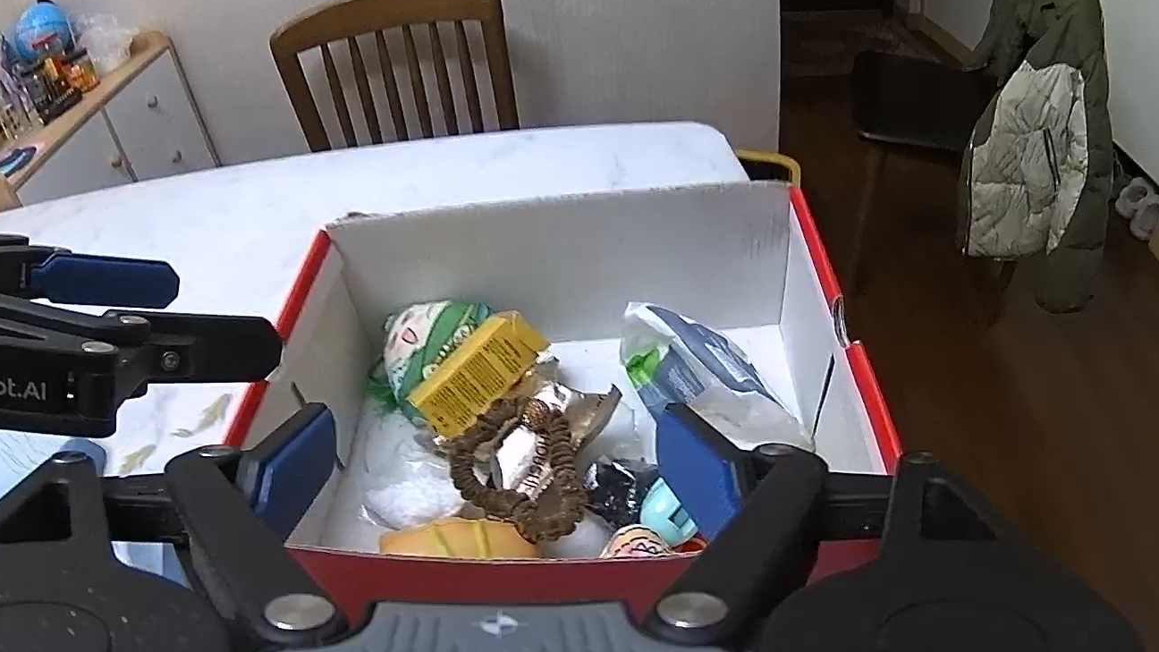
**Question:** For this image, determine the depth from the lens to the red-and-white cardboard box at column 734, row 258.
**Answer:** 37.7 cm or so.

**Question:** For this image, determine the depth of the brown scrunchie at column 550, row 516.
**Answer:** 29.0 cm or so.

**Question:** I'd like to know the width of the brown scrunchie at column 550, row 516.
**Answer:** The brown scrunchie at column 550, row 516: about 5.9 cm.

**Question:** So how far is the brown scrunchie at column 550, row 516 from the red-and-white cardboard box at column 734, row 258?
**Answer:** ~18.6 cm

